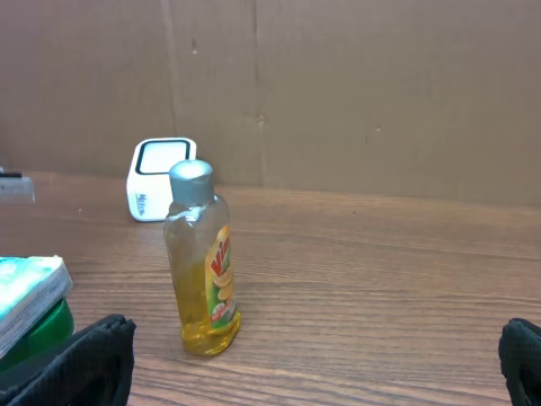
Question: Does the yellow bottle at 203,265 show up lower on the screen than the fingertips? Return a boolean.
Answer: False

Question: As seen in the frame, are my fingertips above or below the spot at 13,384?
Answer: Above

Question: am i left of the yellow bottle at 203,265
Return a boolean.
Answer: False

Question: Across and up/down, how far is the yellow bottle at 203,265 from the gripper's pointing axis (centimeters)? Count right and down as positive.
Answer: [-10, 9]

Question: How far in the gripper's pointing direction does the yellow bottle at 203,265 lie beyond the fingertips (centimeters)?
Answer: 16

